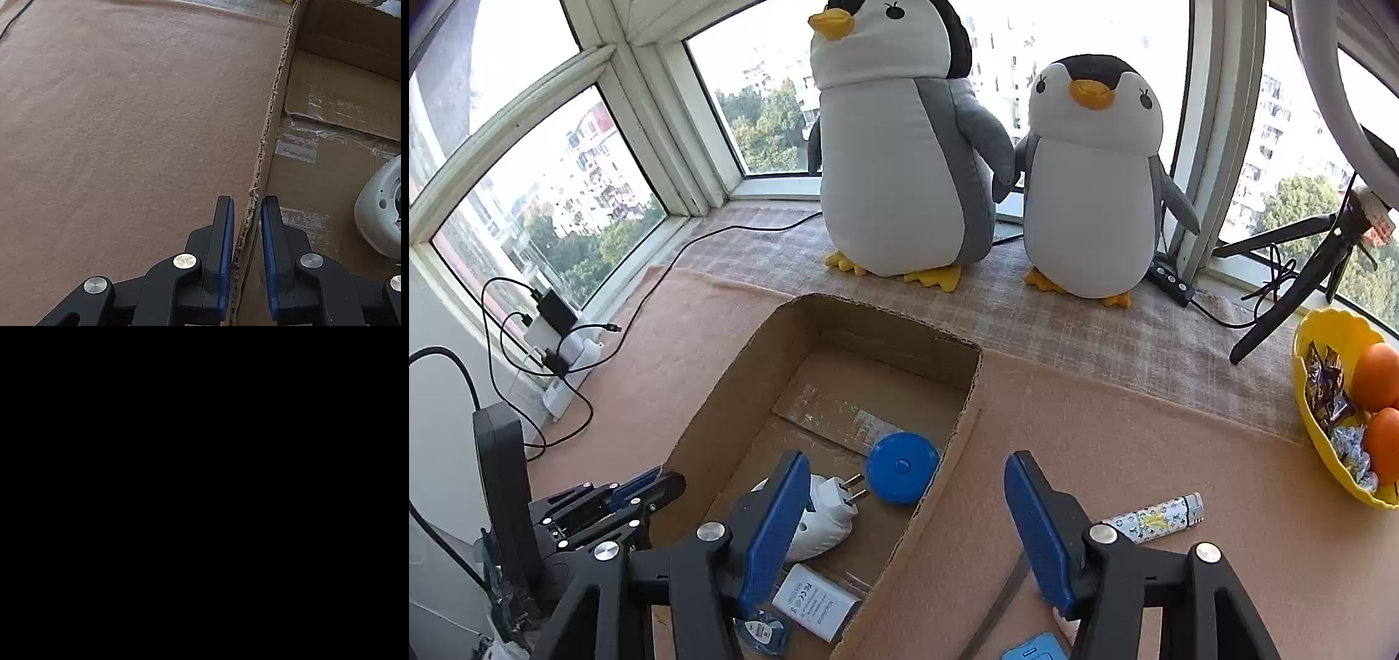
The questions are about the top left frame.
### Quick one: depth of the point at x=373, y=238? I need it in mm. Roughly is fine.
132 mm.

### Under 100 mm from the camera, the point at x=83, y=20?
Nope.

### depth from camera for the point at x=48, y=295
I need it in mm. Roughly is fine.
154 mm.

